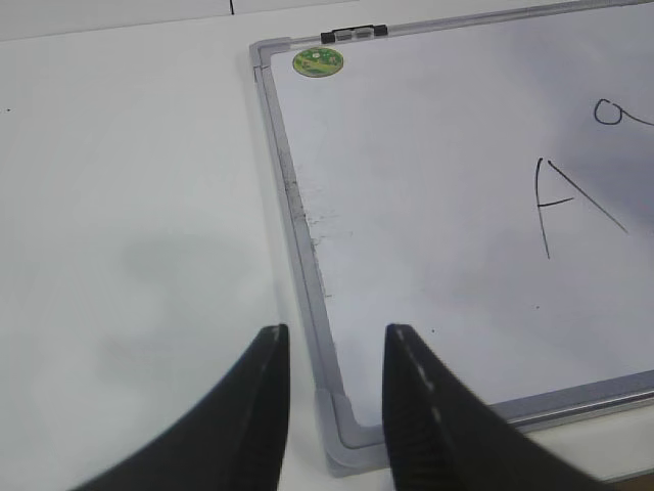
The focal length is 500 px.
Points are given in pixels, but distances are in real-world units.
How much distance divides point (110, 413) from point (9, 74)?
41.3cm

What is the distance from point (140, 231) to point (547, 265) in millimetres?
313

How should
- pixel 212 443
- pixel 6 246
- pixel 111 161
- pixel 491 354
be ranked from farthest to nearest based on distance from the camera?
pixel 111 161, pixel 6 246, pixel 491 354, pixel 212 443

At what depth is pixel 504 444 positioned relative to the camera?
7.1cm

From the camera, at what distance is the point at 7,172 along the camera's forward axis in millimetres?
448

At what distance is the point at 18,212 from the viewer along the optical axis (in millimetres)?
418

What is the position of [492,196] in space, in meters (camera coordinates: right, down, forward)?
(0.135, -0.026, 0.414)

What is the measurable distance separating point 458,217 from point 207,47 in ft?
1.143

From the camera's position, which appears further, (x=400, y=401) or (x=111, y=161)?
(x=111, y=161)

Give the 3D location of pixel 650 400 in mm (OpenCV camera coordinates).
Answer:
(197, 105, 308)

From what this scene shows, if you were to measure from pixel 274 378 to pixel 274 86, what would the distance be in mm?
458

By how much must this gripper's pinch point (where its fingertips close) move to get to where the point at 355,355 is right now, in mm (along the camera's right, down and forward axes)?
(15, 48, 210)

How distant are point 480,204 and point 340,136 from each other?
14.1cm

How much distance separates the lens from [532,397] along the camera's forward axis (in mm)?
310

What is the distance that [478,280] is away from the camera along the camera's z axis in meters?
0.363

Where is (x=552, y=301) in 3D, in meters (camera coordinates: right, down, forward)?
(0.156, 0.050, 0.352)

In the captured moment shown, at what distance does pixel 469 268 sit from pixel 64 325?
11.42 inches

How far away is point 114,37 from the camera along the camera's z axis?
582 millimetres

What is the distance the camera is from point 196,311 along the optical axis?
358mm

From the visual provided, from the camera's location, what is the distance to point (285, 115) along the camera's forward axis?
0.487 metres

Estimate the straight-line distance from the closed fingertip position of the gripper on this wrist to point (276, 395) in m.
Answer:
0.026

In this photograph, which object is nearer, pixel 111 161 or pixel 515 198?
pixel 515 198

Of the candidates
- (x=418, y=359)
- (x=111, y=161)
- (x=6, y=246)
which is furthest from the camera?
(x=111, y=161)

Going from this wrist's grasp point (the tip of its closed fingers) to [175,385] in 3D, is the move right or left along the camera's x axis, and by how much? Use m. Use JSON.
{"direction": "left", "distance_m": 0.101}

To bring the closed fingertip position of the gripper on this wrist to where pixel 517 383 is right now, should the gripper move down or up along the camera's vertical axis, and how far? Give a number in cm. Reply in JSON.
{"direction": "down", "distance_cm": 6.1}

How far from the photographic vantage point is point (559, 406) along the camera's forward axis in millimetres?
306

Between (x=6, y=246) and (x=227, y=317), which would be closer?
(x=227, y=317)
